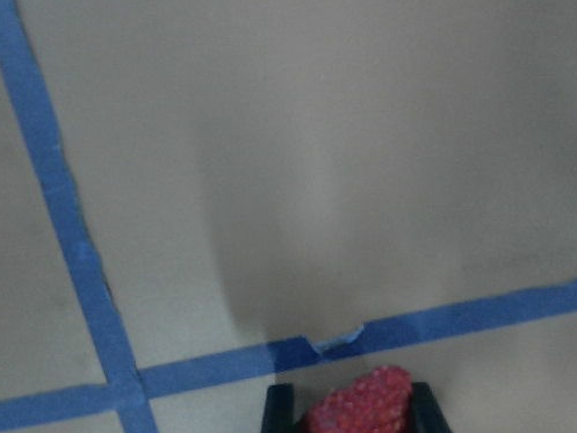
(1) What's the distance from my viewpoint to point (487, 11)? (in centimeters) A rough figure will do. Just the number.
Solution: 13
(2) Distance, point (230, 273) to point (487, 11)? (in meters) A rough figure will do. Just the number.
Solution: 0.09
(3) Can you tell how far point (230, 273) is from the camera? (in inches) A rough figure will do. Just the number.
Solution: 6
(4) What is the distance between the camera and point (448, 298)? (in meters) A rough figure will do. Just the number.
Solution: 0.15
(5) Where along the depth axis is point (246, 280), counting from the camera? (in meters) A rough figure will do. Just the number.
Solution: 0.15
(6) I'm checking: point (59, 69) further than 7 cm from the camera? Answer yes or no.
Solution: yes
